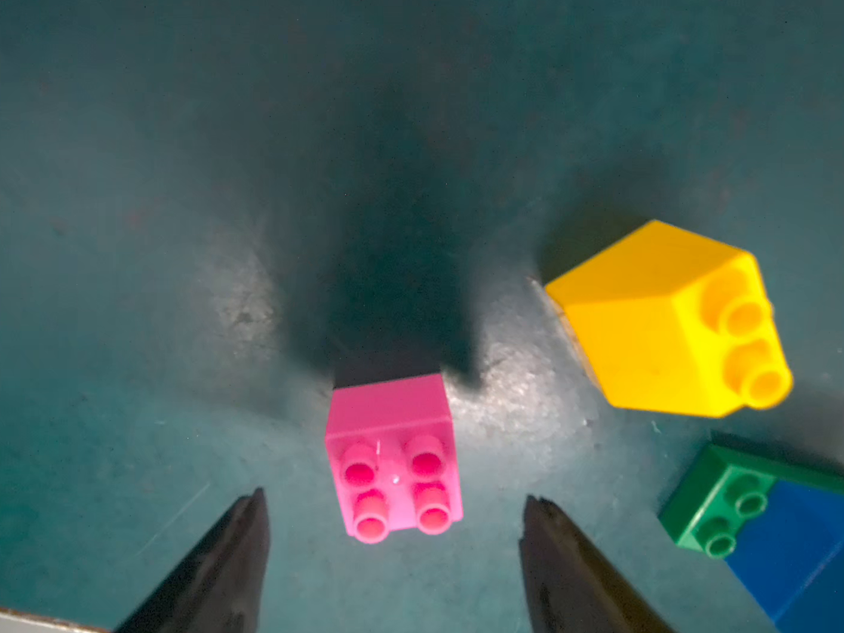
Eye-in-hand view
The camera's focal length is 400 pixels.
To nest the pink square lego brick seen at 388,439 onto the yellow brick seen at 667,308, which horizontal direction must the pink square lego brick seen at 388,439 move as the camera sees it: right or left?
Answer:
right
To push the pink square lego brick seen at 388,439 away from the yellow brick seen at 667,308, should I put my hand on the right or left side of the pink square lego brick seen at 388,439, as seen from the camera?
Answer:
right
